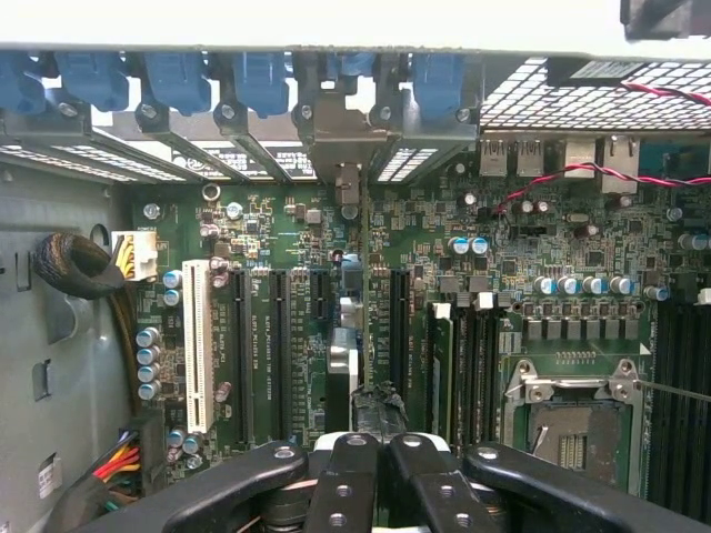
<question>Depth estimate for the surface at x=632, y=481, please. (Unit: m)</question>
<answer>0.239 metres</answer>
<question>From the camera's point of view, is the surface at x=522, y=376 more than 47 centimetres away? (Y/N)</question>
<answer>N</answer>
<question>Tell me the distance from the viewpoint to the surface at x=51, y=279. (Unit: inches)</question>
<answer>6.3 inches</answer>
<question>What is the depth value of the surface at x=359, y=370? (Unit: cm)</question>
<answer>16.9 centimetres</answer>
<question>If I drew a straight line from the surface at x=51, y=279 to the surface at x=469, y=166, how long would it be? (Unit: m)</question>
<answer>0.185 metres</answer>
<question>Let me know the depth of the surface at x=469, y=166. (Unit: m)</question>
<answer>0.214 metres</answer>
